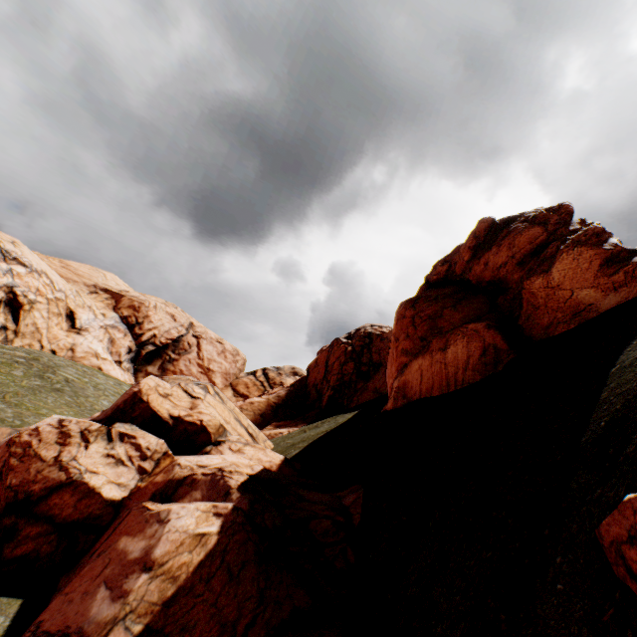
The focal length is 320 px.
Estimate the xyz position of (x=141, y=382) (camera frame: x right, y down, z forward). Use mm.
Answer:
(-8918, 3241, 16078)

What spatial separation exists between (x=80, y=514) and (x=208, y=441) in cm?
615

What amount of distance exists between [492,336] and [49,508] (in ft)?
56.6

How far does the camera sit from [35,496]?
416 inches

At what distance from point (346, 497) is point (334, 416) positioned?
15446mm

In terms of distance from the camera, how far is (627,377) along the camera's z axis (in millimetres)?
5789

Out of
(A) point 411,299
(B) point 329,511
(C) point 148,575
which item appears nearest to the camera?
(C) point 148,575

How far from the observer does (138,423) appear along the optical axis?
1507 centimetres

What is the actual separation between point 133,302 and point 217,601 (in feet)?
183

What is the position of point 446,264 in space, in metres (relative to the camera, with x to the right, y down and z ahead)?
(6.98, -2.96, 17.38)

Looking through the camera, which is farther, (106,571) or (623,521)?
(106,571)

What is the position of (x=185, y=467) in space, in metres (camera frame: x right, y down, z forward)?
(-4.83, 5.41, 11.59)

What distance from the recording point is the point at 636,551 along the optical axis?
3.24 m

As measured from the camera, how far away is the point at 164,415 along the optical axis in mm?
15641

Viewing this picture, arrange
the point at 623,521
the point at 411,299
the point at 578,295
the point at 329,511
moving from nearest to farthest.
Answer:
1. the point at 623,521
2. the point at 329,511
3. the point at 578,295
4. the point at 411,299

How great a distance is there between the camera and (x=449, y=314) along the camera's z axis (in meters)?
16.0

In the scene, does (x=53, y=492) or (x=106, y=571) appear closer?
(x=106, y=571)

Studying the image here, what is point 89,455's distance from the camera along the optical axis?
12078 millimetres

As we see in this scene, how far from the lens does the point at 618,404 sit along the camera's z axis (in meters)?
5.37

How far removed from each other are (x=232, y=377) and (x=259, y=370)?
5.82 m

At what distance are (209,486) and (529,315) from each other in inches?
521

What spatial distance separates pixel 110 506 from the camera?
10.7 metres

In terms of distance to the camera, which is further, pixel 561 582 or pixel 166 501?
pixel 166 501
